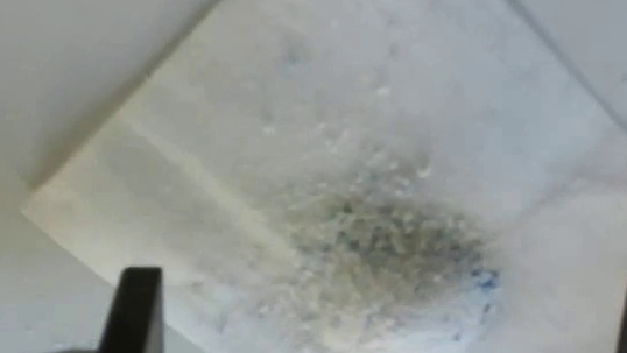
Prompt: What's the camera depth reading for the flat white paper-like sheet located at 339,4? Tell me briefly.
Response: That's 164 millimetres.

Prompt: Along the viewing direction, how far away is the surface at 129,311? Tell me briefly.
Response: Close to 134 millimetres.

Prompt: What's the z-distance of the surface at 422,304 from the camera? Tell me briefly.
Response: Roughly 194 millimetres from the viewpoint.

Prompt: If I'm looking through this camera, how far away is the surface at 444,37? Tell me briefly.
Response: I'd estimate 169 millimetres.

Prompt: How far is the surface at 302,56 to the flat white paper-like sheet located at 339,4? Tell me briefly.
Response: It's about 12 millimetres.

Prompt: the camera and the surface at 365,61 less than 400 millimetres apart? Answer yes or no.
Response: Yes

